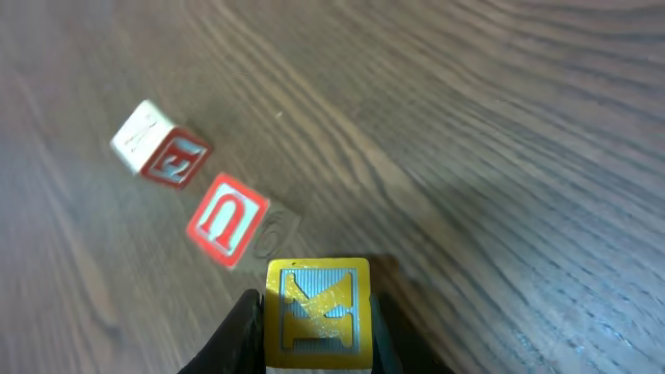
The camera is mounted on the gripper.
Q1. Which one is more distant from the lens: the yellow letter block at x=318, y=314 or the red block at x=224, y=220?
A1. the red block

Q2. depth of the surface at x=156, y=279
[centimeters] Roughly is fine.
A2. 18 cm

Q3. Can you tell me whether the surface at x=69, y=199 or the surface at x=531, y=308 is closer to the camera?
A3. the surface at x=531, y=308

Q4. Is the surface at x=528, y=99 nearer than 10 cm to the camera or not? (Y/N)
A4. N

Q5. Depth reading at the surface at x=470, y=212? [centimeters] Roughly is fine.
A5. 13 cm

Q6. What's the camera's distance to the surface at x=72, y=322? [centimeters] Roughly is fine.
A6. 19 cm

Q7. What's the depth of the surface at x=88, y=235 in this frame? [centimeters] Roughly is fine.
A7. 20 cm

